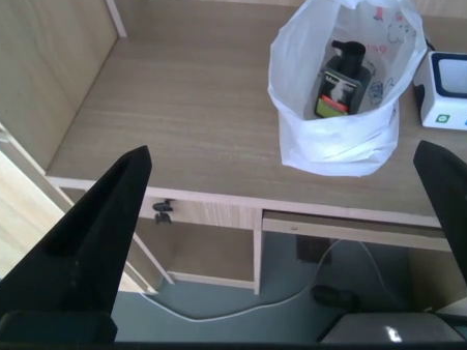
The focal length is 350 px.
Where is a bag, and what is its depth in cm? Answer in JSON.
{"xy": [358, 8], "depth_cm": 62.0}
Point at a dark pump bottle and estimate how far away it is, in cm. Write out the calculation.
Position in the image: (347, 76)
Endpoints: (322, 75), (367, 85)
Size in the image = √((367 - 322)² + (85 - 75)²) = 46 px
Physical size ≈ 6.3 cm
Distance = focal length × physical size / size in the image = 350 × 6.3 / 46 = 47.9 cm
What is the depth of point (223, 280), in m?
1.022
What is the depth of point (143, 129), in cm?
54.3
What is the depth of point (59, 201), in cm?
55.1
